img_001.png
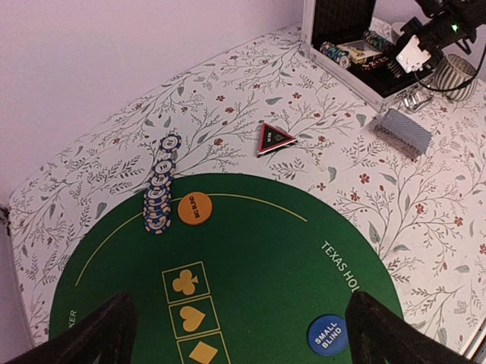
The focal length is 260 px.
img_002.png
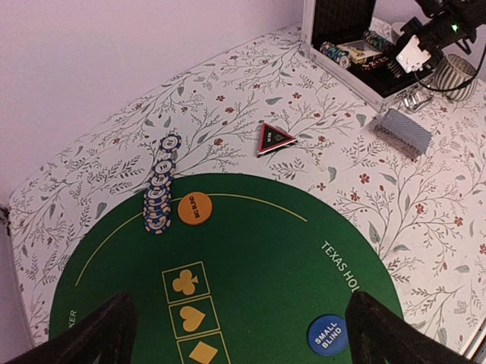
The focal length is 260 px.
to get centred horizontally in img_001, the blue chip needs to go left.
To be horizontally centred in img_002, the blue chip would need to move left.
